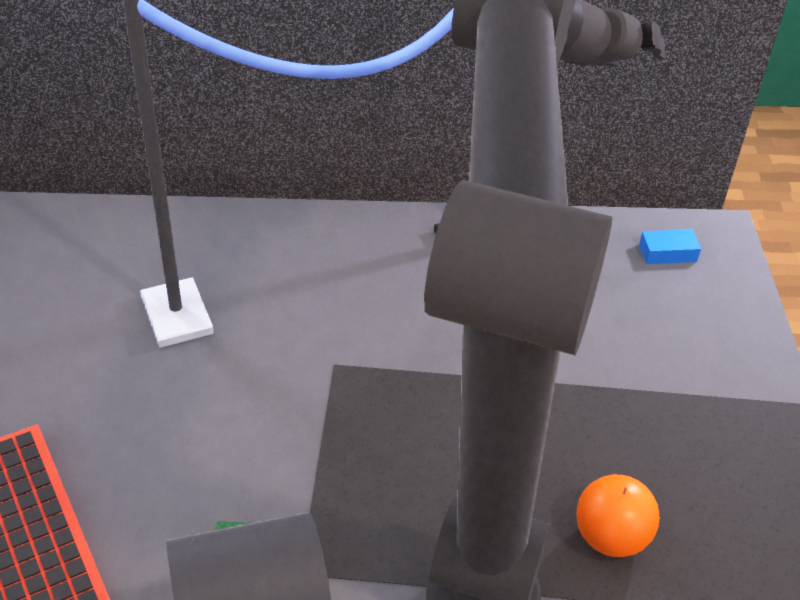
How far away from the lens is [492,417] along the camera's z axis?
72.3 centimetres

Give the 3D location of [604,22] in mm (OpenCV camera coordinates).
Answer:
(188, -256, 1030)

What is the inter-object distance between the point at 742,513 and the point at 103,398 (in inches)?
27.05

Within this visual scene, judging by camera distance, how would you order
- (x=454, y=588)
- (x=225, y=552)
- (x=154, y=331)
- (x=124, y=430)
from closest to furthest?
(x=225, y=552) < (x=454, y=588) < (x=124, y=430) < (x=154, y=331)

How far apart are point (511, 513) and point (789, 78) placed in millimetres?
2378

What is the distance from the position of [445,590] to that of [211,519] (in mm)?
251

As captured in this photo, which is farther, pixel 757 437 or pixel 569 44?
pixel 757 437

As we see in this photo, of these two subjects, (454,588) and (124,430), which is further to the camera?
(124,430)

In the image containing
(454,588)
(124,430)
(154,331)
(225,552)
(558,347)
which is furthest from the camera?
(154,331)

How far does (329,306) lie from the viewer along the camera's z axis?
1333 millimetres

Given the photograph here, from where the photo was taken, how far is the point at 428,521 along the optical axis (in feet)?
3.68

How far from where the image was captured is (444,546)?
0.96 m

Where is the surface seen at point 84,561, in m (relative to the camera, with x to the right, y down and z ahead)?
(-0.299, 0.248, 1.059)

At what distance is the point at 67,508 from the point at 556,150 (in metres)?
0.66

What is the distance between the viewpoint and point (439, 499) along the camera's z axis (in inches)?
44.88

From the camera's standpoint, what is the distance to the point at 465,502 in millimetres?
860

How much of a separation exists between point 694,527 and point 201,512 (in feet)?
1.63

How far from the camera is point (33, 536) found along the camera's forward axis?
1072 mm

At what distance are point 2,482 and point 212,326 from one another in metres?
0.29

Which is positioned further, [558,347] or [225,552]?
[225,552]

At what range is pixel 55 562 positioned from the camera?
1.05 meters

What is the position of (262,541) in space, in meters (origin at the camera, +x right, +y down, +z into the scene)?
(-0.085, 0.149, 0.689)

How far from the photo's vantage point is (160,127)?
5.019 ft
